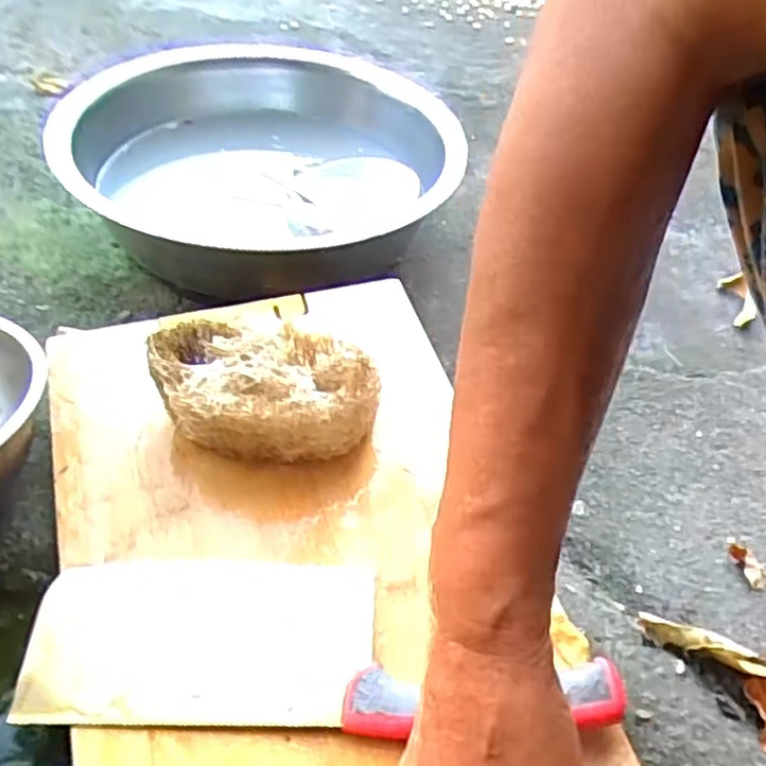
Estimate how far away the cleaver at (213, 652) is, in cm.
38.8
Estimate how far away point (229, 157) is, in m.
0.649
